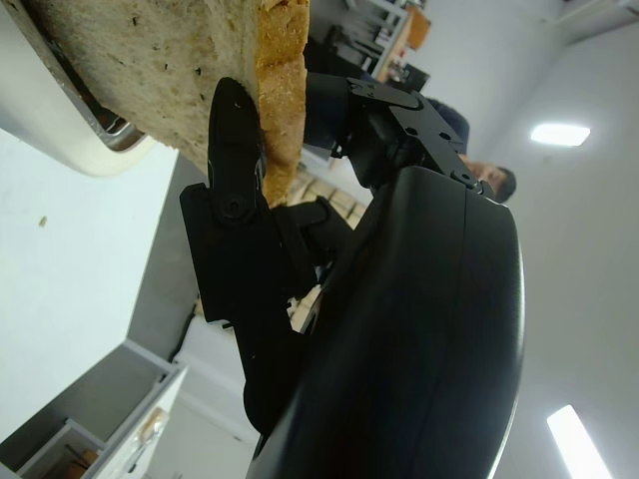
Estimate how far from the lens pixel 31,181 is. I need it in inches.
About 12.2 in

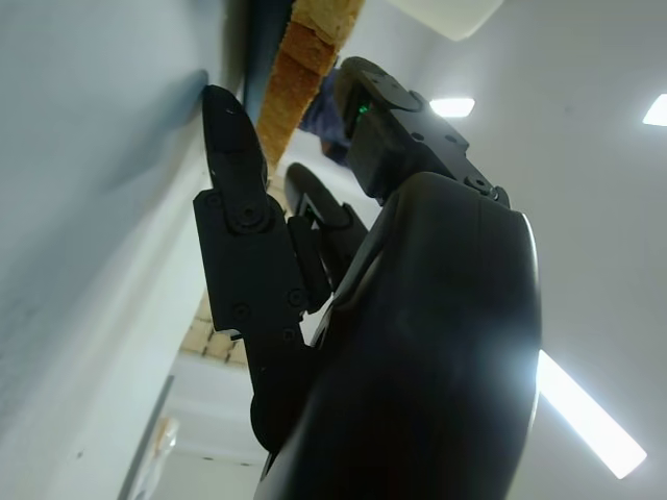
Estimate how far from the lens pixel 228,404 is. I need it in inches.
About 142.2 in

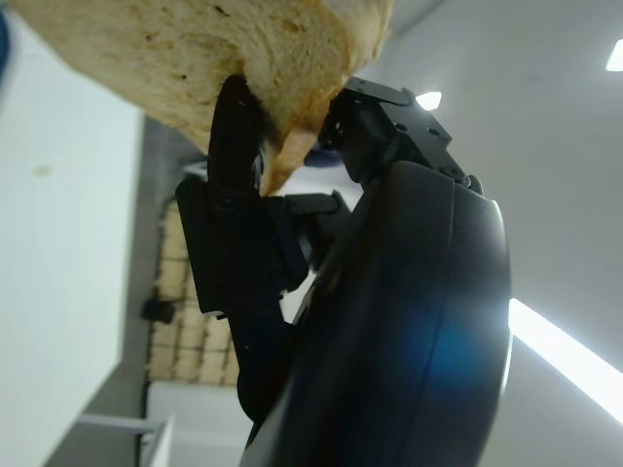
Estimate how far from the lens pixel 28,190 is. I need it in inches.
About 11.7 in

